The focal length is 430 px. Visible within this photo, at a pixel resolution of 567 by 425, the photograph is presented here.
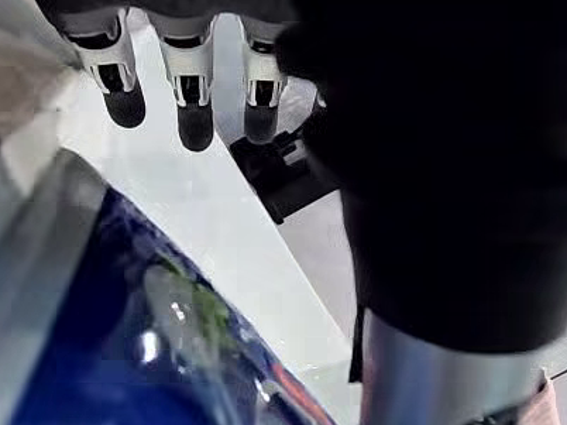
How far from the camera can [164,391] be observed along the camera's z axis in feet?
0.129

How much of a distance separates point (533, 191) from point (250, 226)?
0.388 m

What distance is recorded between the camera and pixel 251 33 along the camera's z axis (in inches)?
5.44

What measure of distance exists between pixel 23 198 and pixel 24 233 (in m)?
0.013

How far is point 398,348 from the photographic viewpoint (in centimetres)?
6.4

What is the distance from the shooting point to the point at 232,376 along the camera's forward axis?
0.156 ft

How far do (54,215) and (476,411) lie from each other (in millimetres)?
68

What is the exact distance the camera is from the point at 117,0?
0.079 metres

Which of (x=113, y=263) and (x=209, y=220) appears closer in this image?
(x=113, y=263)

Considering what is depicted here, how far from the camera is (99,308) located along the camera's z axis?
0.175ft

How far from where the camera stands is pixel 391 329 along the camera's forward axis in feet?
0.212

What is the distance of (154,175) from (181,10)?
312mm

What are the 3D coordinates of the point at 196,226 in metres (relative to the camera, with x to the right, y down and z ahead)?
(-0.085, 0.014, 0.409)

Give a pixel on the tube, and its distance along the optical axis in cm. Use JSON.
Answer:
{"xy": [140, 404], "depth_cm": 3.5}

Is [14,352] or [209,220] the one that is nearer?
[14,352]

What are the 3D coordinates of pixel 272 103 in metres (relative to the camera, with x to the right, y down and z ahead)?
(-0.005, -0.046, 0.179)

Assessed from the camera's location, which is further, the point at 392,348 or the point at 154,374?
the point at 392,348

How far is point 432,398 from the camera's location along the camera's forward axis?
6.5 cm
